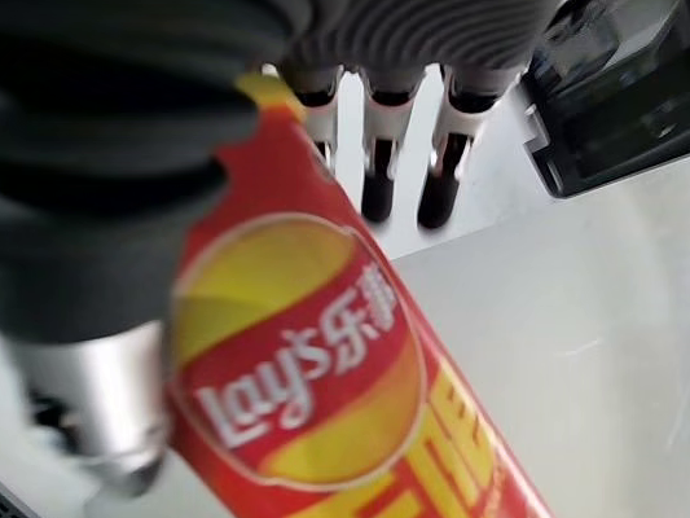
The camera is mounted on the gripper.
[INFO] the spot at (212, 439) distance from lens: 0.080 meters
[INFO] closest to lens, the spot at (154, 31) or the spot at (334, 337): the spot at (154, 31)
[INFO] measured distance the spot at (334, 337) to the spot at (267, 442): 0.024 meters
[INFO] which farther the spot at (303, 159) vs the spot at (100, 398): the spot at (303, 159)
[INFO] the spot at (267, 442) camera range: 0.080 meters
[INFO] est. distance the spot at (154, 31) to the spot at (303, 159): 0.046 meters
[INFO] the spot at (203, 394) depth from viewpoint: 0.080 meters
